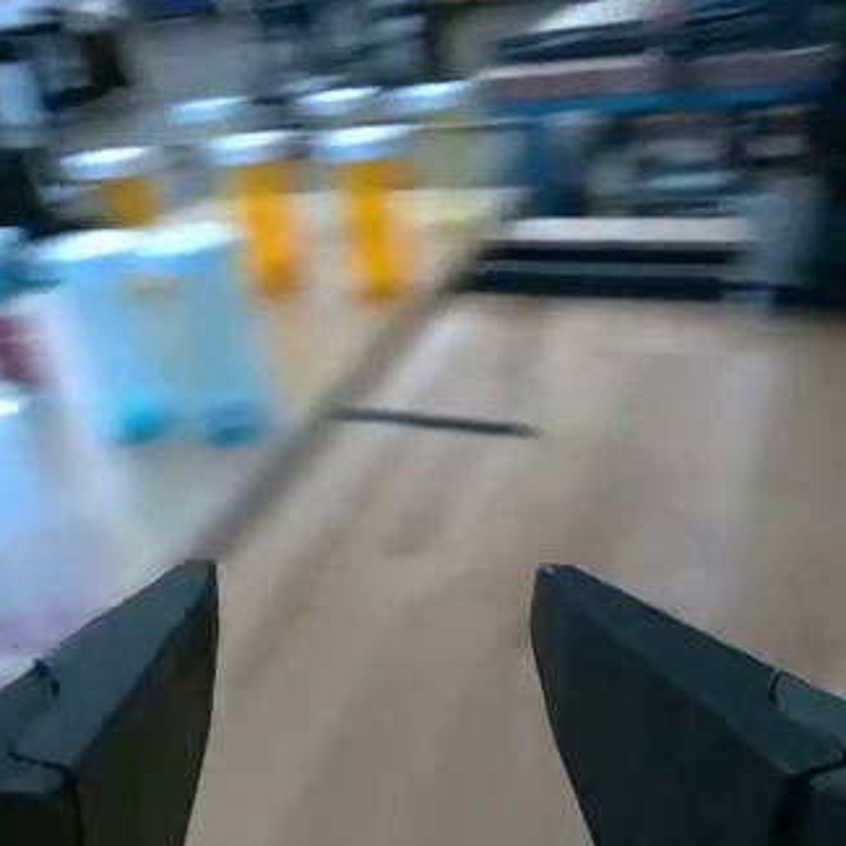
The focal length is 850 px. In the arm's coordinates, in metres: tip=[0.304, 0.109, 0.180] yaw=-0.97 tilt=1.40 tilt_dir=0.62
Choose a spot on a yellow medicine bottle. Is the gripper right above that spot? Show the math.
Yellow medicine bottle: pixel (357, 152)
Where the gripper would land: below the picture
Gap right in the picture ≈ 0.007 m
Gap up in the picture ≈ 0.234 m
Picture right, in the arm's axes = (cos(yaw), sin(yaw)) = (cos(-0.97), sin(-0.97)) = (0.565, -0.825)
Picture up, in the arm's axes = (-sin(yaw), cos(yaw)) = (0.825, 0.565)
Move = gap right · picture right + gap up · picture up = 0.007 · (0.565, -0.825) + 0.234 · (0.825, 0.565) = (0.197, 0.126) m
Goal = tip + move = (0.304, 0.109) + (0.197, 0.126) = (0.501, 0.235) m
Length of the move = √(0.197² + 0.126²) = 0.234 m
Lined up (within 0.02 m)? 0.234 ≥ 0.02, so no
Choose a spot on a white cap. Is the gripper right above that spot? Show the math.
White cap: pixel (243, 149)
Where the gripper would land: below the picture
Gap right in the picture ≈ -0.035 m
Gap up in the picture ≈ 0.255 m
Picture right, in the arm's axes = (cos(yaw), sin(yaw)) = (cos(-0.97), sin(-0.97)) = (0.565, -0.825)
Picture up, in the arm's axes = (-sin(yaw), cos(yaw)) = (0.825, 0.565)
Move = gap right · picture right + gap up · picture up = -0.035 · (0.565, -0.825) + 0.255 · (0.825, 0.565) = (0.191, 0.173) m
Goal = tip + move = (0.304, 0.109) + (0.191, 0.173) = (0.495, 0.282) m
Length of the move = √(0.191² + 0.173²) = 0.258 m
Lined up (within 0.02 m)? 0.258 ≥ 0.02, so no
